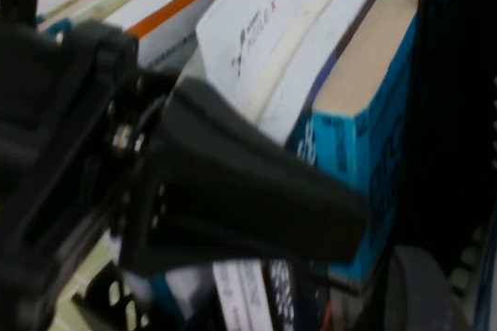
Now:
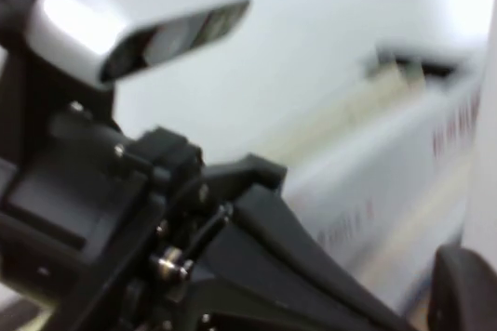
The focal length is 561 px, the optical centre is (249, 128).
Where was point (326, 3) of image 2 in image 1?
out of view
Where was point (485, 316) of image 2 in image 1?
on the gripper
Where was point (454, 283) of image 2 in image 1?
on the gripper
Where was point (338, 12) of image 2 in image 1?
out of view
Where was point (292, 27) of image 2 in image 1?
out of view
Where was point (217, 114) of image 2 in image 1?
out of view
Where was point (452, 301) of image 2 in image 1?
on the gripper
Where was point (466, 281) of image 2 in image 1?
on the gripper
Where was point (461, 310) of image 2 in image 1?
on the gripper
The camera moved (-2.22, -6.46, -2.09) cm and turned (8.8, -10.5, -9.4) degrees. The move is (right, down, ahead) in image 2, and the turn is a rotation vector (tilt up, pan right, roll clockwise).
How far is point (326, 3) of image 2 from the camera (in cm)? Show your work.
In image 1: out of view, so can't triangulate
Depth ~ 64.2 cm
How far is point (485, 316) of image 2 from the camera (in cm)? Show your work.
In image 1: it moves with the camera, so can't triangulate
Depth ~ 8.5 cm
